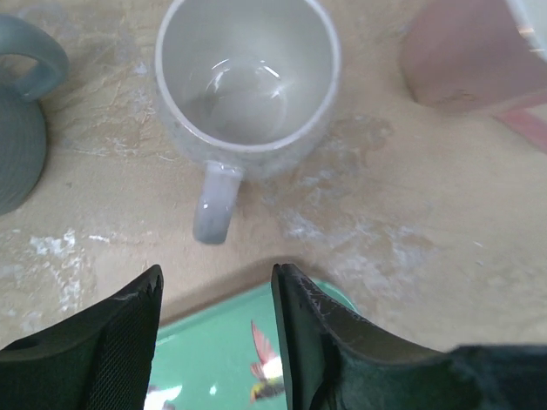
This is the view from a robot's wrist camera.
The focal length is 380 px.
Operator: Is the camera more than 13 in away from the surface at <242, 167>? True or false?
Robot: False
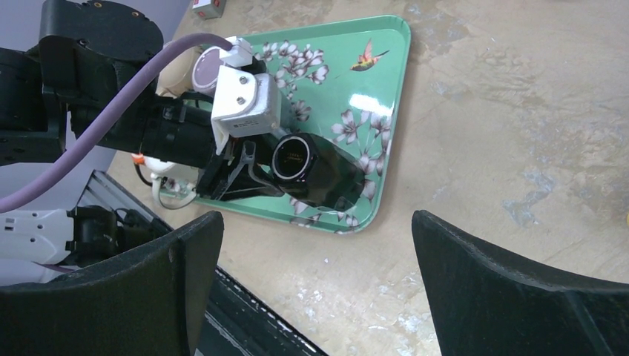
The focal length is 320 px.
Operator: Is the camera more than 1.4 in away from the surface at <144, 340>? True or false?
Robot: True
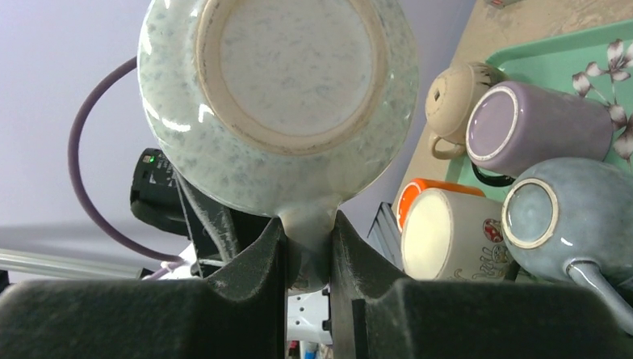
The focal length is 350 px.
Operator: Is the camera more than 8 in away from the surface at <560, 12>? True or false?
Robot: True
